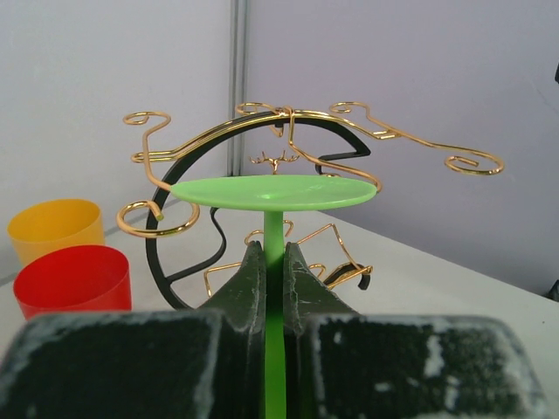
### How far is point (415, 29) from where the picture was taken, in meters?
0.572

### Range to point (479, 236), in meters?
0.641

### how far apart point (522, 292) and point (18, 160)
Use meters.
0.805

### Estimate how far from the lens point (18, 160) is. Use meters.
0.467

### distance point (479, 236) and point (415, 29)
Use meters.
0.393

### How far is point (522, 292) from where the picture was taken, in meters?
0.565

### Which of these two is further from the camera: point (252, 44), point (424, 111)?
point (252, 44)

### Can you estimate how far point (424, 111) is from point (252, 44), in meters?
0.392

